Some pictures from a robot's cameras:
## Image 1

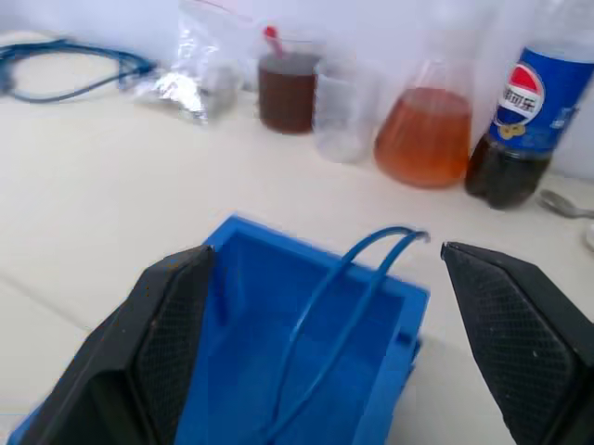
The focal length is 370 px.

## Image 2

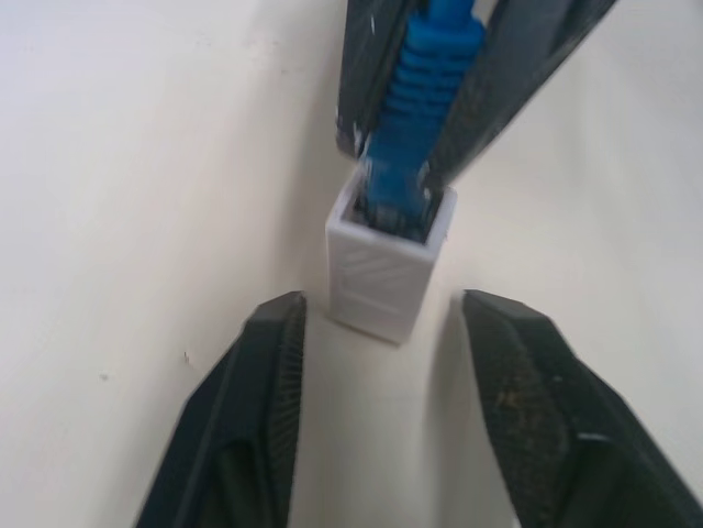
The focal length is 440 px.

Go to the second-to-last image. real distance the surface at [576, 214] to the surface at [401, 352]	32.1 cm
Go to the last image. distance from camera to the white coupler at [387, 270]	8.1 cm
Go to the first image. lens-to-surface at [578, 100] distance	30.0 cm
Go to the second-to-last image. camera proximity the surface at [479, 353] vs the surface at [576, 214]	the surface at [479, 353]
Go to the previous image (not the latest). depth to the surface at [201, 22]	53.6 cm
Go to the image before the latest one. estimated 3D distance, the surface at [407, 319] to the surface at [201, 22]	53.6 cm
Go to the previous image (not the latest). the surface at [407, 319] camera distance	17.3 cm
